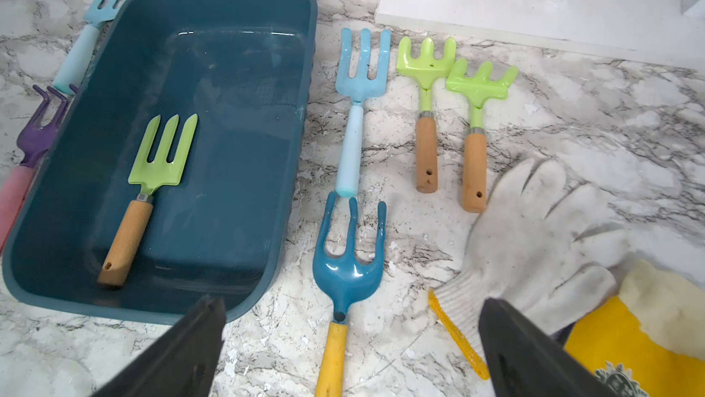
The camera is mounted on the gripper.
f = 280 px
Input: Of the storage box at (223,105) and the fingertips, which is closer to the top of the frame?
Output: the storage box at (223,105)
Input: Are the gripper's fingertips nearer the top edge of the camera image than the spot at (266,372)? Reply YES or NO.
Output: YES
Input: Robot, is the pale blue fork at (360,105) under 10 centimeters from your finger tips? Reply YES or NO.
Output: NO
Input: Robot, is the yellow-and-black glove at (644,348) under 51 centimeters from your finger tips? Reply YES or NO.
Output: YES
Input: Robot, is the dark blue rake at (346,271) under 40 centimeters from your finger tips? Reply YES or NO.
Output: YES
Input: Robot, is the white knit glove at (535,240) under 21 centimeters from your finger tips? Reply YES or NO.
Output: NO
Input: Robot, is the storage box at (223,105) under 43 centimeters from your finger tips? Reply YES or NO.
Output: YES
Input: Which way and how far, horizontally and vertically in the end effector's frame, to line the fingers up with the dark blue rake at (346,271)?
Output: right 0.1 centimeters; down 12.8 centimeters
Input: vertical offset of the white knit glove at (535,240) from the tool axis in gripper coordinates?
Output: down 10.3 centimeters
